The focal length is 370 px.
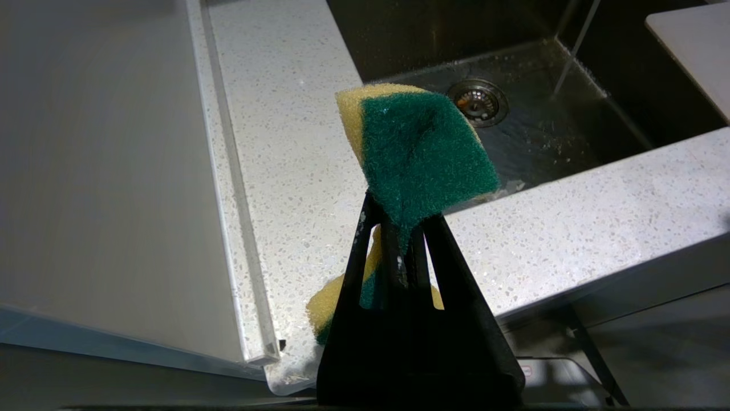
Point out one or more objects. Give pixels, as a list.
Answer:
- yellow-and-green sponge (422,149)
- raised ledge (228,188)

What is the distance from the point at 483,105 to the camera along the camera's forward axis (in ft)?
2.326

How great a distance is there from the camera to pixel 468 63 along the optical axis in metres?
0.752

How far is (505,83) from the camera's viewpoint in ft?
2.402

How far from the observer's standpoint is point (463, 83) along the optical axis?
2.405 feet

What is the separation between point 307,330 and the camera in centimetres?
32.2

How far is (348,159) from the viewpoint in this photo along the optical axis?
0.399m

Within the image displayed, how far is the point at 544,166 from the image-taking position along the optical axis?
0.640m
